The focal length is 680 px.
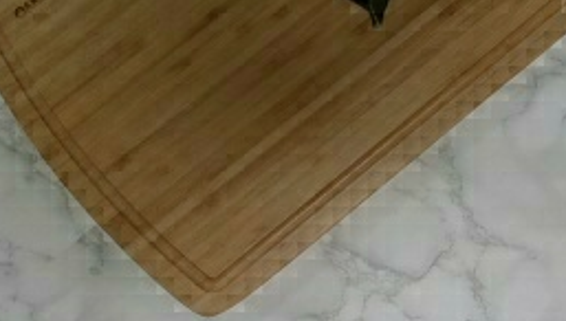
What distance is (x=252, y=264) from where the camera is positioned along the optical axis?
0.47 metres

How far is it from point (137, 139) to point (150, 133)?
10 mm

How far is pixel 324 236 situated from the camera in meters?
0.48

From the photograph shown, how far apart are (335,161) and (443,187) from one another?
8.0 cm

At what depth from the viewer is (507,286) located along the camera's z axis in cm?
46.7

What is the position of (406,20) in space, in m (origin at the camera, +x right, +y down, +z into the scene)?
(0.087, -0.099, 0.473)

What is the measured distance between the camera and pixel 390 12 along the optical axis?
474mm

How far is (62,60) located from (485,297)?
0.34 m

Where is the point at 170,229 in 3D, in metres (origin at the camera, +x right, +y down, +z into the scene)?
(-0.076, 0.047, 0.478)

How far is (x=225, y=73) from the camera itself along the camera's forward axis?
1.580 ft

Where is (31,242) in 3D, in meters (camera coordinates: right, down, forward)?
(-0.176, 0.058, 0.503)

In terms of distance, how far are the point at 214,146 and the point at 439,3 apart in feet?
0.62

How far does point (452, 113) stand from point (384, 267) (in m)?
0.12

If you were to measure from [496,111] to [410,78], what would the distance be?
0.07m

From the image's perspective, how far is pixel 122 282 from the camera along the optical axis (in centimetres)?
49.5

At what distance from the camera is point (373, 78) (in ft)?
1.55

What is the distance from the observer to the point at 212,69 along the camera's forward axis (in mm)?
483

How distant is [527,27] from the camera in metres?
0.47
